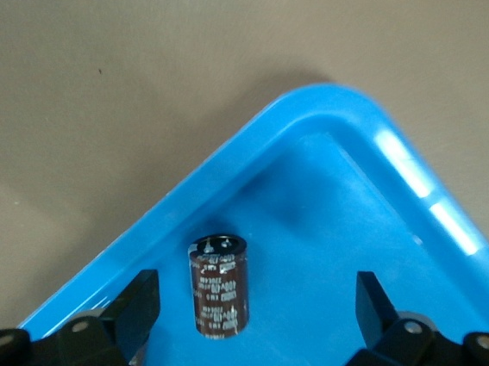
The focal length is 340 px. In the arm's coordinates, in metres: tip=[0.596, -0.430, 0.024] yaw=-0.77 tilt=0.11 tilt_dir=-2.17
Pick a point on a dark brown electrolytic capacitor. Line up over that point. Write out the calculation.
Dark brown electrolytic capacitor: pixel (217, 256)
Spot straight below the gripper: (259, 263)
Gap right in the picture ≈ -0.017 m
Gap up in the picture ≈ 0.021 m
Picture right, in the arm's axes = (cos(yaw), sin(yaw)) = (cos(-0.77), sin(-0.77)) = (0.718, -0.696)
Picture up, in the arm's axes = (-sin(yaw), cos(yaw)) = (0.696, 0.718)
Move = gap right × picture right + gap up × picture up = -0.017 × (0.718, -0.696) + 0.021 × (0.696, 0.718) = (0.002, 0.027) m
New position = tip + move = (0.596, -0.430) + (0.002, 0.027) = (0.598, -0.403) m
Distance to move = √(0.002² + 0.027²) = 0.027 m
Lined up before the move (within 0.02 m)? 0.027 ≥ 0.02, so no
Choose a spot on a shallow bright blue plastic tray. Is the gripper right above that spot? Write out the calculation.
Shallow bright blue plastic tray: pixel (330, 197)
Spot straight below the gripper: (259, 263)
Gap right in the picture ≈ 0.039 m
Gap up in the picture ≈ 0.038 m
Picture right, in the arm's axes = (cos(yaw), sin(yaw)) = (cos(-0.77), sin(-0.77)) = (0.718, -0.696)
Picture up, in the arm's axes = (-sin(yaw), cos(yaw)) = (0.696, 0.718)
Move = gap right × picture right + gap up × picture up = 0.039 × (0.718, -0.696) + 0.038 × (0.696, 0.718) = (0.054, 0.000) m
New position = tip + move = (0.596, -0.430) + (0.054, 0.000) = (0.650, -0.430) m
Distance to move = √(0.054² + 0.000²) = 0.054 m
Lined up (within 0.02 m)? 0.054 ≥ 0.02, so no
